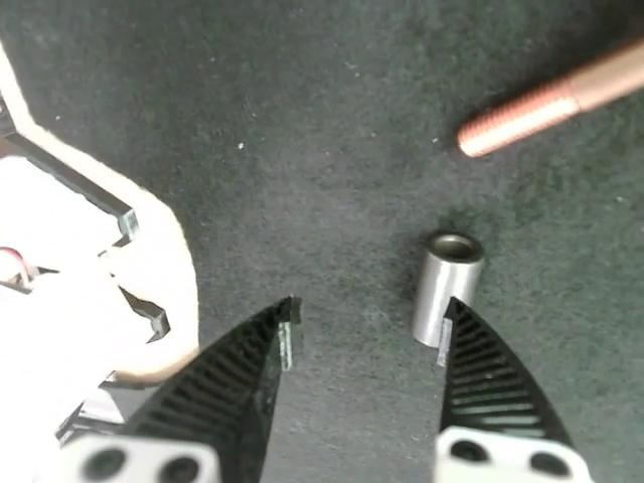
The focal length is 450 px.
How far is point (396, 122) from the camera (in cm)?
13.2
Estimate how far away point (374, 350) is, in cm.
18.2
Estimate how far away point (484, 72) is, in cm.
11.8
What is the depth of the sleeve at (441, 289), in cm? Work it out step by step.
Actual span ≈ 1.7 cm
Opposite edges: (418, 286), (473, 295)
Span in the image = √((473 - 418)² + (295 - 286)²) = 56 px
Distance from the camera = focal length · actual span / span in the image = 450 · 1.7 / 56 = 13.7 cm
